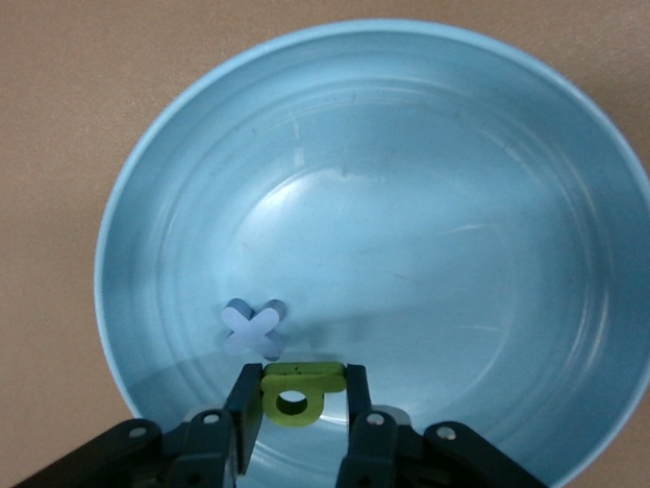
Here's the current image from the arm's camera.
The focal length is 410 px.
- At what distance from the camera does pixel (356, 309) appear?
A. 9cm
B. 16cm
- B
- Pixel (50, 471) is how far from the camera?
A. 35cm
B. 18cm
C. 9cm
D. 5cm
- C
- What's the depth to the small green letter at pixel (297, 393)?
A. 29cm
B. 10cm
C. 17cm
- C
